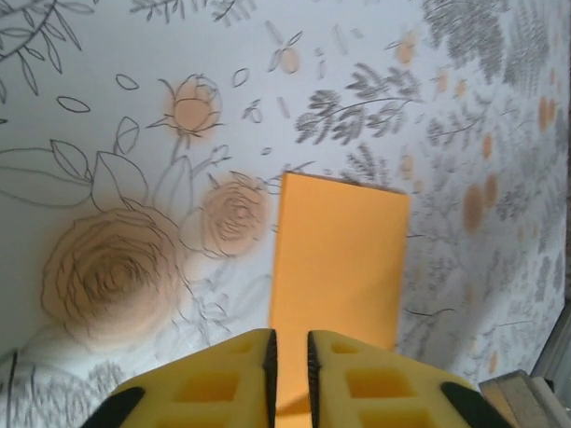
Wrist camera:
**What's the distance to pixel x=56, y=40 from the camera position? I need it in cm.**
9 cm

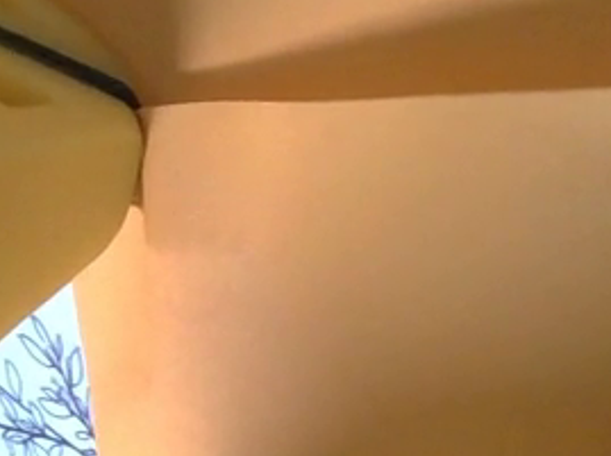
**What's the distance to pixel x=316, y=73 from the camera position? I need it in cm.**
7 cm

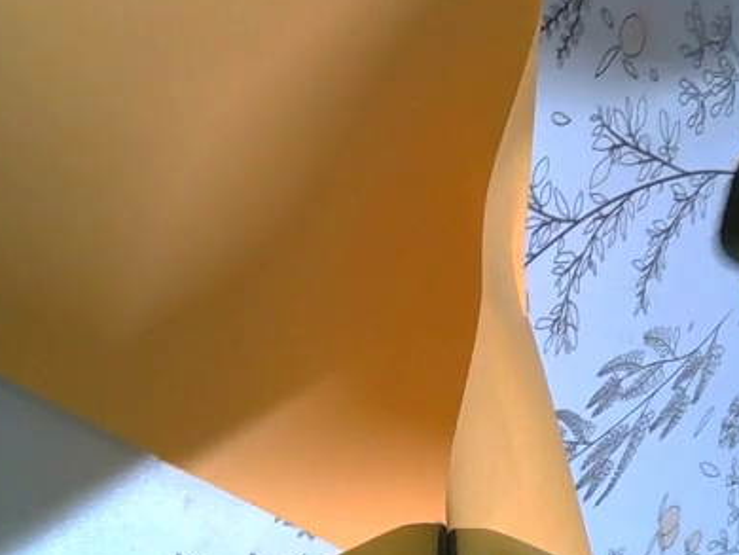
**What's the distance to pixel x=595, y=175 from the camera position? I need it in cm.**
15 cm

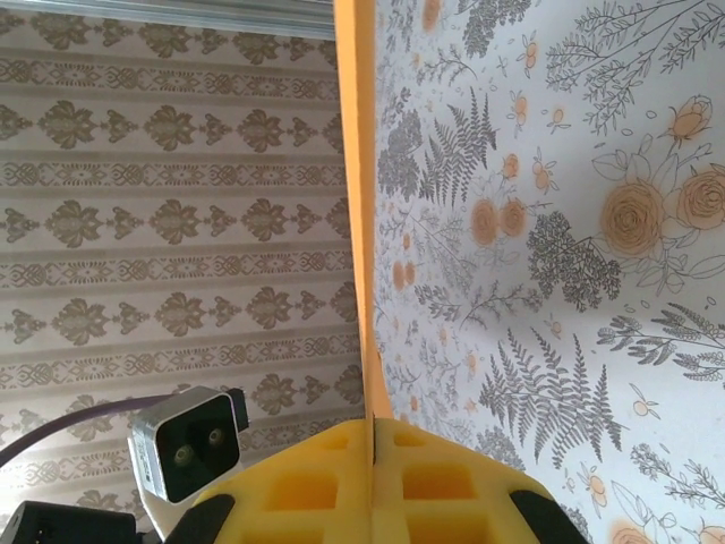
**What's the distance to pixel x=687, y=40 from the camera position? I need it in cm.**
21 cm

